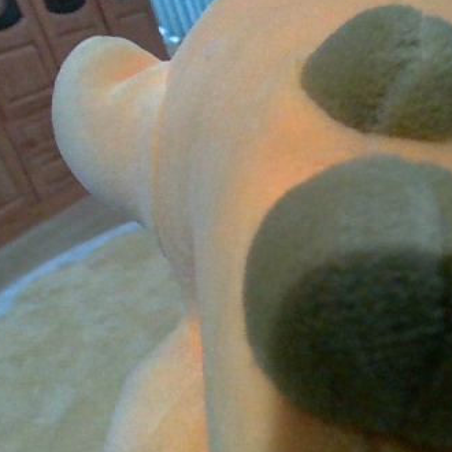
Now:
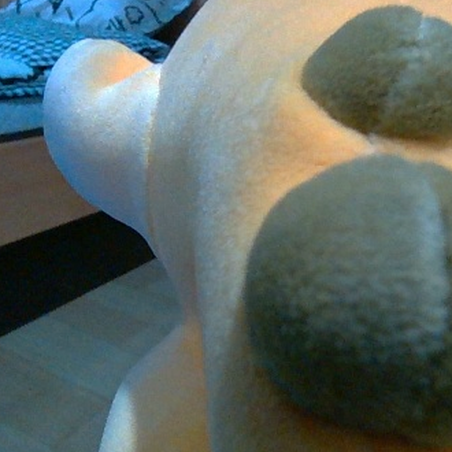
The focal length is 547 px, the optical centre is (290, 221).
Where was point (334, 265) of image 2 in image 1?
moved
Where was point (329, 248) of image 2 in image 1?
moved
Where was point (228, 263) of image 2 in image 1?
moved
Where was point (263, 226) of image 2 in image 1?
moved
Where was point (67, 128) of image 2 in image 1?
moved
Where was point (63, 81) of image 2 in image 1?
moved
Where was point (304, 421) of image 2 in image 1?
on the gripper
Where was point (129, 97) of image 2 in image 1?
moved
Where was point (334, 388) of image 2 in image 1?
on the gripper
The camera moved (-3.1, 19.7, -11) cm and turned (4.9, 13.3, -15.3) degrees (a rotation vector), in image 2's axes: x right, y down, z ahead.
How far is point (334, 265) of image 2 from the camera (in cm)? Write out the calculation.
Match in image 1: it moved, so can't triangulate
Estimated depth ≈ 5.4 cm
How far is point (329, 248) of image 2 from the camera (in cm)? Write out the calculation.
Match in image 1: it moved, so can't triangulate
Estimated depth ≈ 5.5 cm
